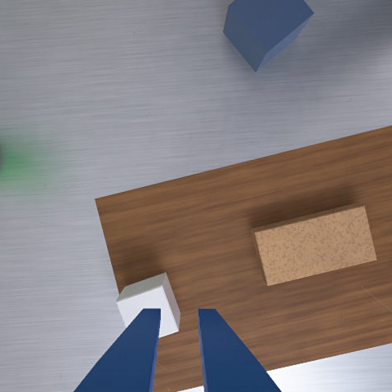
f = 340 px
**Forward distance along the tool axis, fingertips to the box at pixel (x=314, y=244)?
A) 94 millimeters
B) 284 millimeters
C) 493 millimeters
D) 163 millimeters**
D)

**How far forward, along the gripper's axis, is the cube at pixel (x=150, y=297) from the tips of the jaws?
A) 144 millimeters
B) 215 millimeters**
A)

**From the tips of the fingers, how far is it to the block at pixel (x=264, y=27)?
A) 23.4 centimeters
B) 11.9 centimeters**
A)

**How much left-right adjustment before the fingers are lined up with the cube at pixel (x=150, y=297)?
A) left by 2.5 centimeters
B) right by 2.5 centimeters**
A)

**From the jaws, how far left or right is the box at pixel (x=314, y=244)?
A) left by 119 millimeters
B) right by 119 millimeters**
B)

